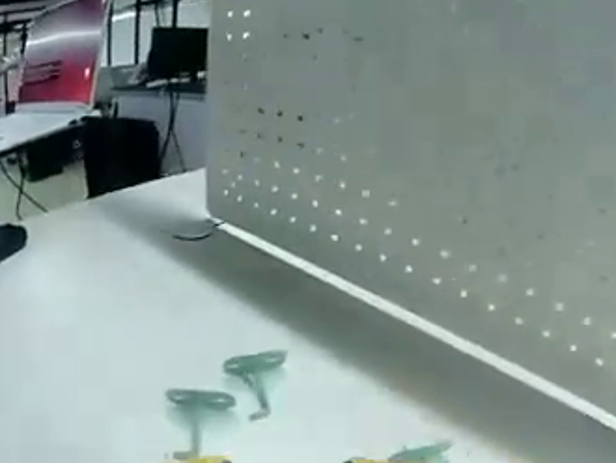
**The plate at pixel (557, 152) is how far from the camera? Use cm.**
Approx. 22.5 cm.

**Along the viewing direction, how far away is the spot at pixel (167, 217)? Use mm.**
Approx. 495 mm.

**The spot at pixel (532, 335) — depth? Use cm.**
Approx. 26.6 cm.

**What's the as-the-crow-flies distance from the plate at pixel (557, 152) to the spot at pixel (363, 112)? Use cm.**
Approx. 15.6 cm.

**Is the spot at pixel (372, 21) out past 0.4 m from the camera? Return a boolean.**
False

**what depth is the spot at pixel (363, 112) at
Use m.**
Approx. 0.314 m.

